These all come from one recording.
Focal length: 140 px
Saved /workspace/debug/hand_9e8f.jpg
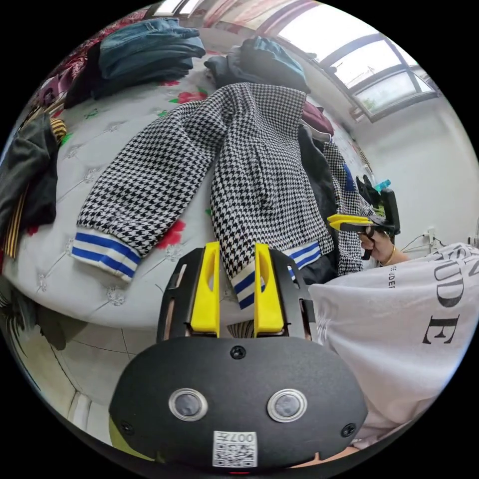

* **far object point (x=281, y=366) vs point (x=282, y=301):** Point (x=282, y=301)
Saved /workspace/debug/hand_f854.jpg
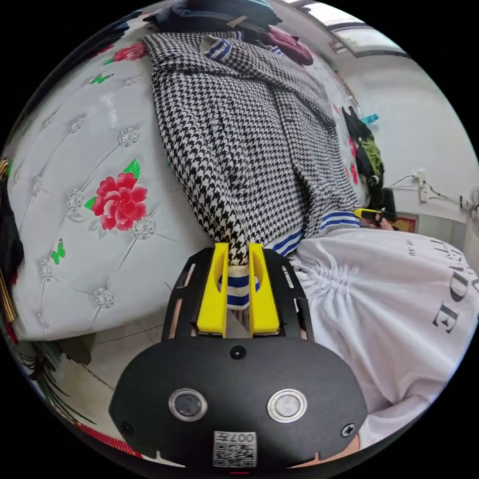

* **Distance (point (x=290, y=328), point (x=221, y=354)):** 36 mm
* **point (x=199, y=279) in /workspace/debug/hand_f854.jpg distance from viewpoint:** 84 mm
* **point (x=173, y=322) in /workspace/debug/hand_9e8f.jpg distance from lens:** 60 mm
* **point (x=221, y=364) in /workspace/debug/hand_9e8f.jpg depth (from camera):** 41 mm
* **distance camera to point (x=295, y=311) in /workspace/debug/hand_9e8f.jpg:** 67 mm
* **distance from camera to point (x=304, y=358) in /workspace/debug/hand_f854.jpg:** 41 mm
